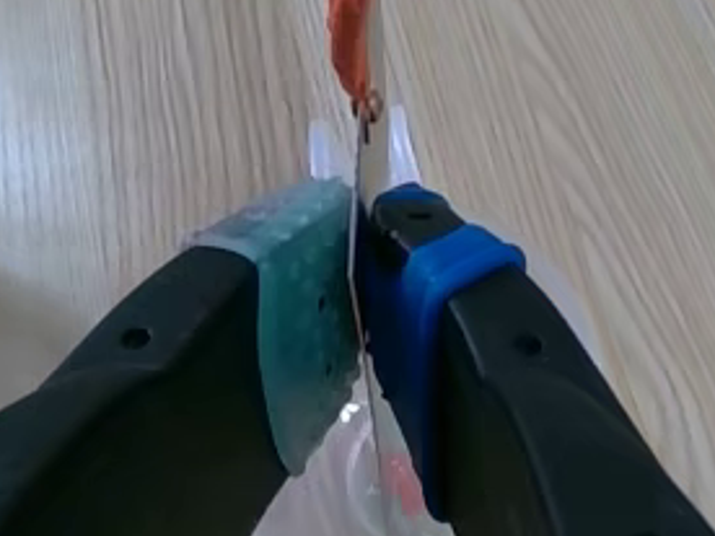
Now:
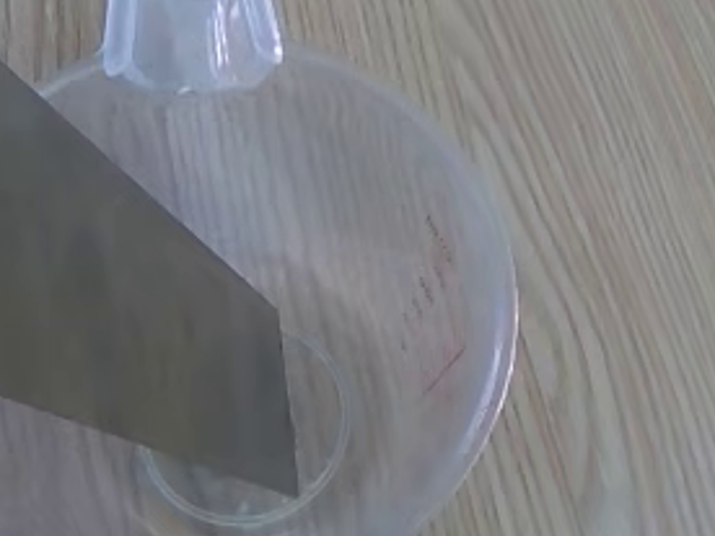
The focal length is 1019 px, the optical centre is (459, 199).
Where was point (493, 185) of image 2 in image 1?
[601, 278]
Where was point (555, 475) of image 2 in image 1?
hidden
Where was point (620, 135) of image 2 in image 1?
[701, 230]
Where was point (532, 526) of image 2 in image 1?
out of view
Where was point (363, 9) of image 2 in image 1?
[491, 148]
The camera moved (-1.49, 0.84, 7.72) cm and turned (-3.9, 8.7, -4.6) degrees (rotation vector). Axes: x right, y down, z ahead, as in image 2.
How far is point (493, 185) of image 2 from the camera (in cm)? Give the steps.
In image 1: (601, 278)
Lens distortion: small
With the camera's turn undone = (601, 278) rotated by (3.9, -8.7, 4.6) degrees = (441, 213)
Shift in x = 441 - 493 = -52 px
Pixels from centre = 441 - 459 = -18 px
Depth = (focal length * move right - pixels from centre * move ahead) / shift = (1019 * (-1.49) - (-18) * 7.72) / (-52) = (-1518.31 - (-138.96)) / (-52) = -1379.35 / (-52) = 26.5 cm
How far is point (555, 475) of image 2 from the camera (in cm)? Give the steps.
In image 1: hidden, so can't triangulate
Depth by eye ~ 23.9 cm
